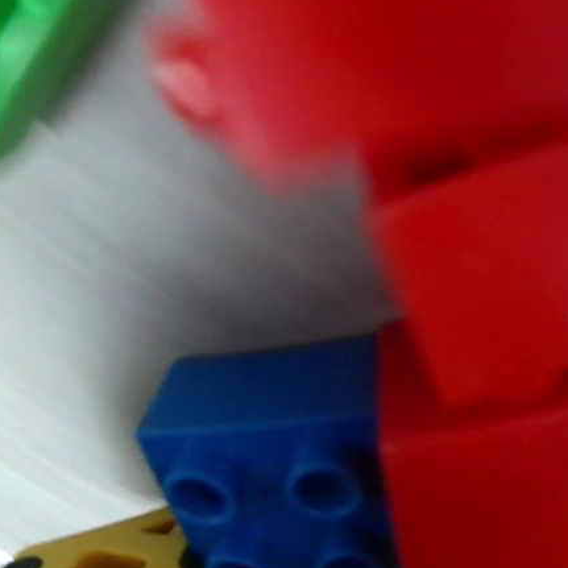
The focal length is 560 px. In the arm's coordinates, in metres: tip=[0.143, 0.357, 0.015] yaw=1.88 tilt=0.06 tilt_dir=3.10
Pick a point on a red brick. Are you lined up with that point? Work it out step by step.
Red brick: pixel (544, 506)
Where the gripper would land: (382, 531)
Offset right in the picture ≈ 0.014 m
Offset up in the picture ≈ 0.041 m
Picture right, in the arm's axes = (cos(yaw), sin(yaw)) = (cos(1.88), sin(1.88)) = (-0.304, 0.953)
Picture up, in the arm's axes = (-sin(yaw), cos(yaw)) = (-0.953, -0.304)
Move = offset right × picture right + offset up × picture up = 0.014 × (-0.304, 0.953) + 0.041 × (-0.953, -0.304) = (-0.043, 0.001) m
New position = tip + move = (0.143, 0.357) + (-0.043, 0.001) = (0.100, 0.358) m
Length of the move = √((-0.043)² + 0.001²) = 0.043 m
Lined up (within 0.02 m)? 0.043 ≥ 0.02, so no
